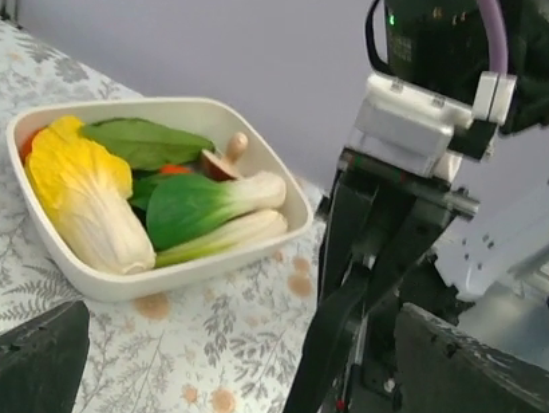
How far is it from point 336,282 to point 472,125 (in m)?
0.125

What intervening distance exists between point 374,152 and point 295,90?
665 millimetres

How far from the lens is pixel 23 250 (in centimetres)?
57.8

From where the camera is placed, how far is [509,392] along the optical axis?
0.086m

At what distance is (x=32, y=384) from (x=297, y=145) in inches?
33.89

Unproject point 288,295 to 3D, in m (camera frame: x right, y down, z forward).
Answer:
(0.019, 0.122, 0.711)

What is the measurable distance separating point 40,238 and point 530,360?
2.495ft

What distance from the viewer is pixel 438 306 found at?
2.039 feet

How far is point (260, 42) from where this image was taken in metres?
0.856

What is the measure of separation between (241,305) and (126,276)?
0.190 m

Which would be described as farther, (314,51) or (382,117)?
(314,51)

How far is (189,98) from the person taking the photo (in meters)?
0.777

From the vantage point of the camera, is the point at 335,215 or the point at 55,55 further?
the point at 55,55

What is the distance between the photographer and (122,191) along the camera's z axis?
0.598 meters

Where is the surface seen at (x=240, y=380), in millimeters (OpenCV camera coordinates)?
(-39, 200, 586)

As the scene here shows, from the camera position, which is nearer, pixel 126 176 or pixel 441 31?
pixel 441 31

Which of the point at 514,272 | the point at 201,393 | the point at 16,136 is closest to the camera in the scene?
the point at 201,393

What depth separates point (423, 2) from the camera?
0.284 m

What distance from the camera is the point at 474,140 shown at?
23.7 centimetres

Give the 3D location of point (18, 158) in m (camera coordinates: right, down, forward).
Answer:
(-0.282, -0.052, 0.563)

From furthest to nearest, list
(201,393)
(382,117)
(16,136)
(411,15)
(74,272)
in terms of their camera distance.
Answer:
1. (16,136)
2. (201,393)
3. (74,272)
4. (411,15)
5. (382,117)

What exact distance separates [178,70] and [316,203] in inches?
12.96

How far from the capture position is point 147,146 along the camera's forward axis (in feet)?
2.301
